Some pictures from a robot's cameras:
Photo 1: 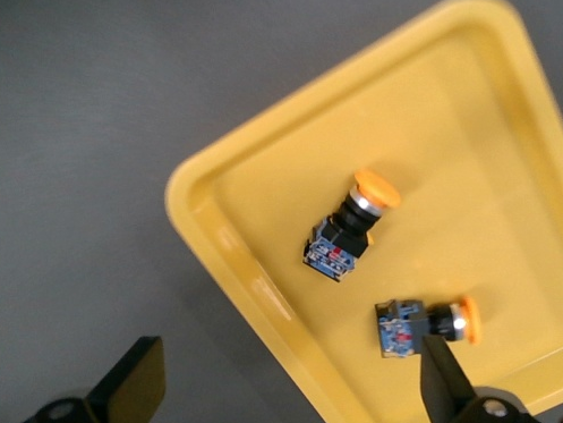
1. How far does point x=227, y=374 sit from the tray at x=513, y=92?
32.7 cm.
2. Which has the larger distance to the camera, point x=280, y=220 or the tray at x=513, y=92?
Point x=280, y=220.
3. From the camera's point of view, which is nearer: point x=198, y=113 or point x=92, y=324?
Point x=198, y=113.
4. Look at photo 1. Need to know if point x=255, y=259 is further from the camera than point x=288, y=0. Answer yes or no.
Yes.
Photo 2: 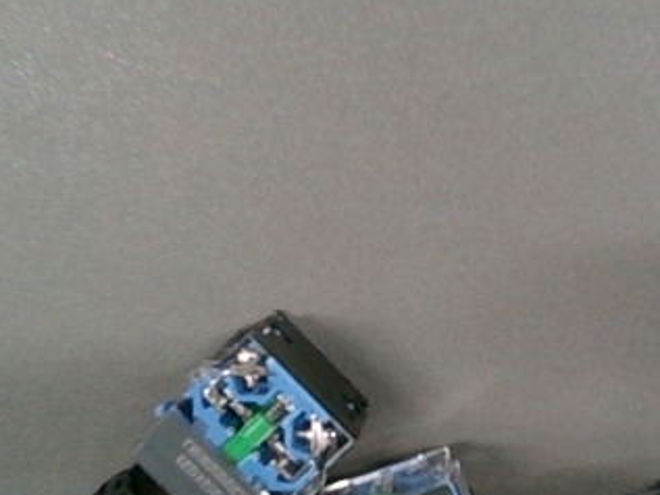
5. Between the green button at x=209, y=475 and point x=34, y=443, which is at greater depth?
Point x=34, y=443.
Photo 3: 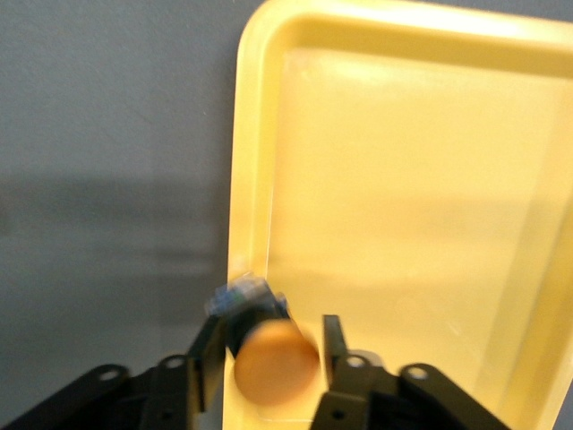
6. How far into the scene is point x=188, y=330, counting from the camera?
26.0 cm.
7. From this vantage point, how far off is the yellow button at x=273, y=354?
14.6 cm.
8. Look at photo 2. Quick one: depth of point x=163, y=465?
17.8 cm.
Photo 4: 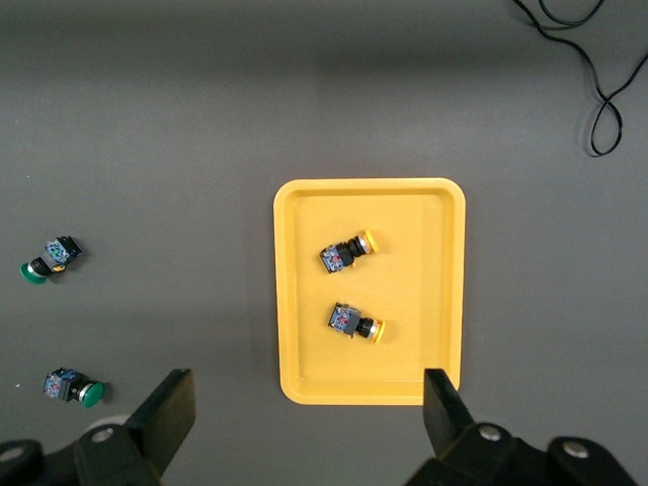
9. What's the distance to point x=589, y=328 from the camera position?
57.9 cm.
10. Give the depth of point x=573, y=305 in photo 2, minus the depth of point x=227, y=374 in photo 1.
-21.2 cm.
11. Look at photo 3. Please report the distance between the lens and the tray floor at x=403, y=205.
24.2 cm.
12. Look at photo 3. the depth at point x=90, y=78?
20.6 cm.
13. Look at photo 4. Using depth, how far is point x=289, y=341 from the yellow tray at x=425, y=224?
26.6 cm.
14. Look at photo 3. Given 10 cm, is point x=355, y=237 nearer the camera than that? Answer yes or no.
No.
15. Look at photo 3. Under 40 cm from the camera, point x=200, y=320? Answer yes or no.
Yes.
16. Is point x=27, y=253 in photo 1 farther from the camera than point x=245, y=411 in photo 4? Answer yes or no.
No.
